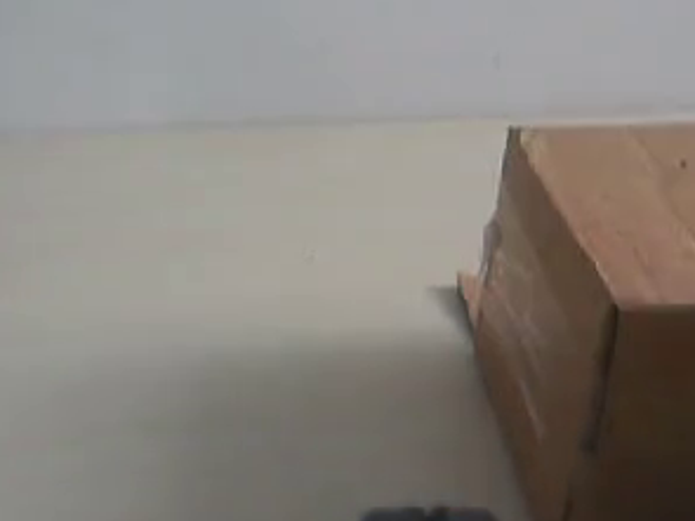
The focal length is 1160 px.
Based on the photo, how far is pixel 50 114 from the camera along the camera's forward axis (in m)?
0.67

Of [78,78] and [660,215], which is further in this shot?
[78,78]

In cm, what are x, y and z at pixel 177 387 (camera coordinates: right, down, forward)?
(-6.6, 5.0, 46.1)

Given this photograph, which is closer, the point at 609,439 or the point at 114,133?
the point at 609,439

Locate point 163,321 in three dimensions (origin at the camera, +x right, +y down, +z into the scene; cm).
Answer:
(-7.8, 2.6, 50.2)

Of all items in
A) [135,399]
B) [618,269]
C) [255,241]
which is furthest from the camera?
[255,241]

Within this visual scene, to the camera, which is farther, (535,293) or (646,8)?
(646,8)

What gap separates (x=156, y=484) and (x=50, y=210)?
219 mm

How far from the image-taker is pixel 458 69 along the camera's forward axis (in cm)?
68.7

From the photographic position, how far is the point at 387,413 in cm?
44.7

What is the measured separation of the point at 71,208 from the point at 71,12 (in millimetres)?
116

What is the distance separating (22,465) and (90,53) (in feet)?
0.97

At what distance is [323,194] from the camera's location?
608 mm

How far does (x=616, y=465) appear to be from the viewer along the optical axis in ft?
1.15

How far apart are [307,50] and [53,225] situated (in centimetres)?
18.3

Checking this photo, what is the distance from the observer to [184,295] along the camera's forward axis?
1.704ft

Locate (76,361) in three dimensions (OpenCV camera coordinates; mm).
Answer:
(-109, 41, 476)

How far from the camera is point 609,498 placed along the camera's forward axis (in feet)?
1.18

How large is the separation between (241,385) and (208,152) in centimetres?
22.1

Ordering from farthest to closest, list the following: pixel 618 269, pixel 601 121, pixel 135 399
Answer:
pixel 601 121
pixel 135 399
pixel 618 269

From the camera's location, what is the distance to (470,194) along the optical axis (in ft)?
2.01

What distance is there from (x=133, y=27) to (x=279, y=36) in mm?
79

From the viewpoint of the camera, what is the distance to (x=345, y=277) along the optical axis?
1.763ft
